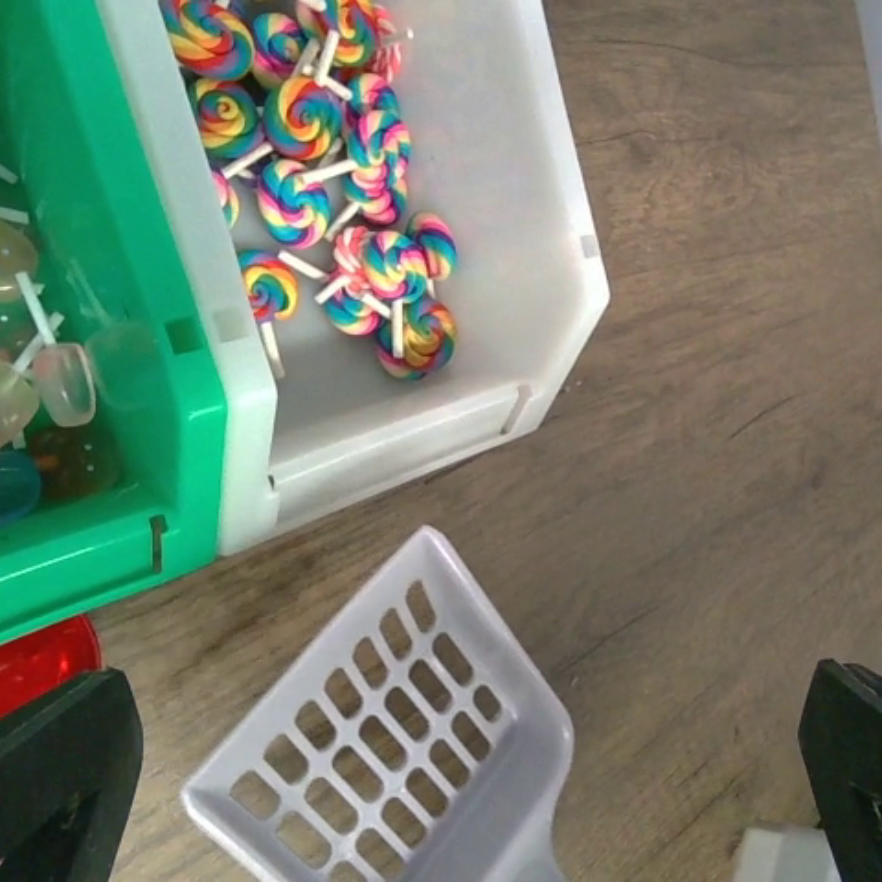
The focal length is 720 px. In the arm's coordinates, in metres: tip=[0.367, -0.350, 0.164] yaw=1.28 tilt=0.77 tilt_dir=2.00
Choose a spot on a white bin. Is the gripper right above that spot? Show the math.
White bin: pixel (339, 432)
Where the gripper would land: (175, 581)
Offset right in the picture: about 0.037 m
Offset up in the picture: about 0.044 m
Picture right, in the arm's axes = (cos(yaw), sin(yaw)) = (cos(1.28), sin(1.28)) = (0.287, 0.958)
Picture up, in the arm's axes = (-sin(yaw), cos(yaw)) = (-0.958, 0.287)
Move = offset right * picture right + offset up * picture up = 0.037 * (0.287, 0.958) + 0.044 * (-0.958, 0.287) = (-0.032, 0.048) m
Goal = tip + move = (0.367, -0.350) + (-0.032, 0.048) = (0.335, -0.302) m
Length of the move = sqrt((-0.032)^2 + 0.048^2) = 0.058 m
Lined up (within 0.02 m)? 0.058 >= 0.02, so no
